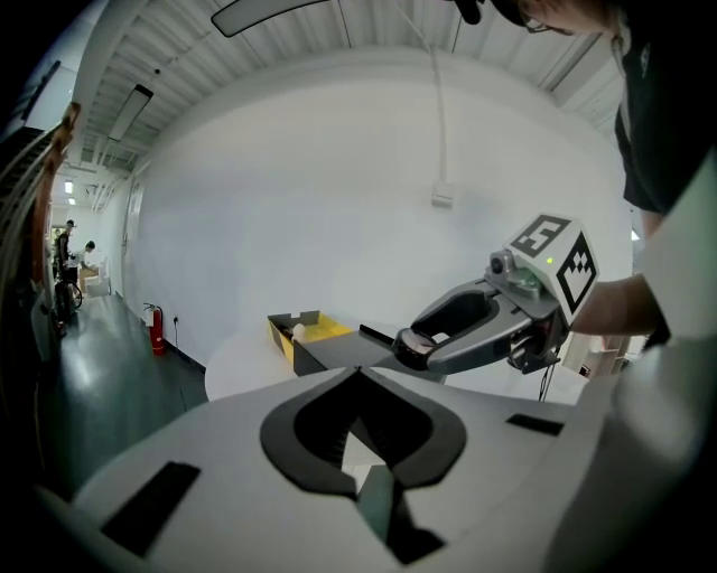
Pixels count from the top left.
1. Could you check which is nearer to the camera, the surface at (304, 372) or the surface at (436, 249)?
surface at (304, 372)
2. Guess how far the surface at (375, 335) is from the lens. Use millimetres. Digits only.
423
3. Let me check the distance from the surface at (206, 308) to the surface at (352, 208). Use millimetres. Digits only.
1109
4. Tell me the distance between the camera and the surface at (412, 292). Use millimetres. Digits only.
688
